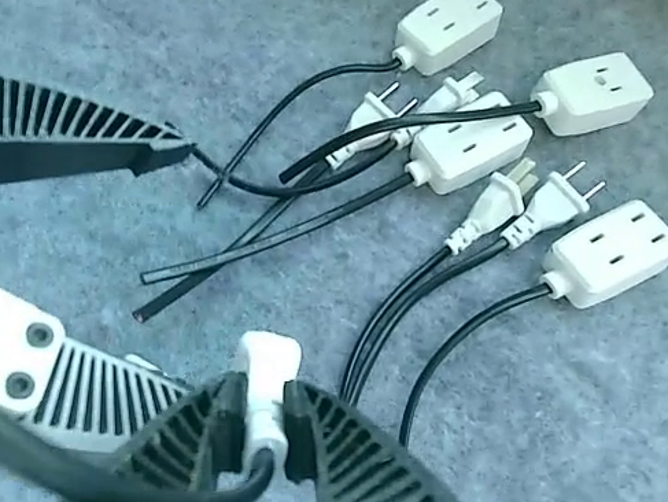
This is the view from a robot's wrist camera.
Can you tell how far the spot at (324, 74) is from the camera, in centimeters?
I'd say 31 cm.
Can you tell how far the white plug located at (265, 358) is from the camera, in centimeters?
I'd say 14 cm.
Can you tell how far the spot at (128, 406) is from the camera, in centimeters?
I'd say 13 cm.
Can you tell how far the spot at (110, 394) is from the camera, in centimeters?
I'd say 13 cm.
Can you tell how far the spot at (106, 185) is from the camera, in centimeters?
I'd say 29 cm.
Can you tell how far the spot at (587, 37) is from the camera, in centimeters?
I'd say 32 cm.
